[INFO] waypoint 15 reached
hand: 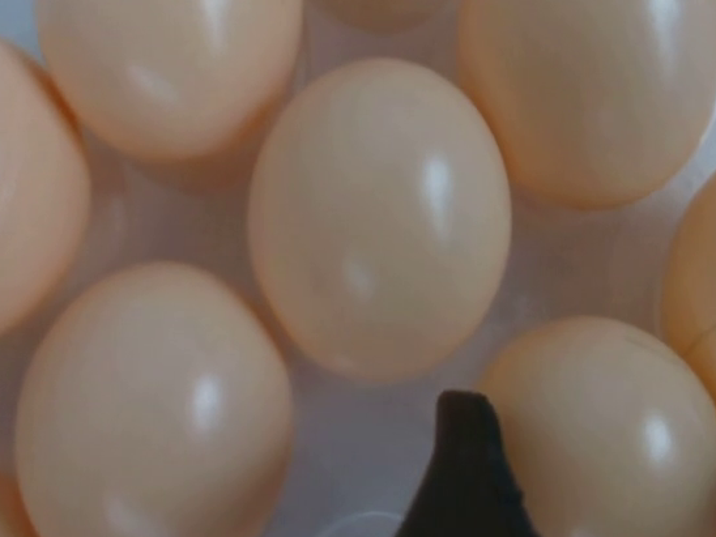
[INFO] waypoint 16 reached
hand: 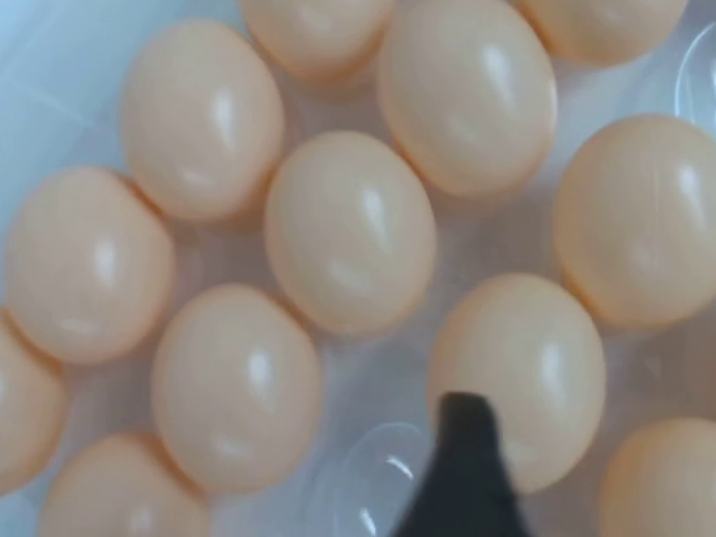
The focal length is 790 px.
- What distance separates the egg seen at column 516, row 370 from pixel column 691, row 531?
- 5.0 cm
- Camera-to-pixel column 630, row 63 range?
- 21.3 cm
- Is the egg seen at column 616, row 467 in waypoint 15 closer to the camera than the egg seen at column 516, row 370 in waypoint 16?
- yes
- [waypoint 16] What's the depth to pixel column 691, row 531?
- 16.9 cm
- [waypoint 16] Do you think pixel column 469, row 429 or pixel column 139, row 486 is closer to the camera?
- pixel column 469, row 429
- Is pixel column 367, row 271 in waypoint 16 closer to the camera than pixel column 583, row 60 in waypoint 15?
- no
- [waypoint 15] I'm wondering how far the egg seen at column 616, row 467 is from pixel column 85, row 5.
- 9.9 cm
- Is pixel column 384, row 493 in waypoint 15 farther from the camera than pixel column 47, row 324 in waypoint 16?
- no
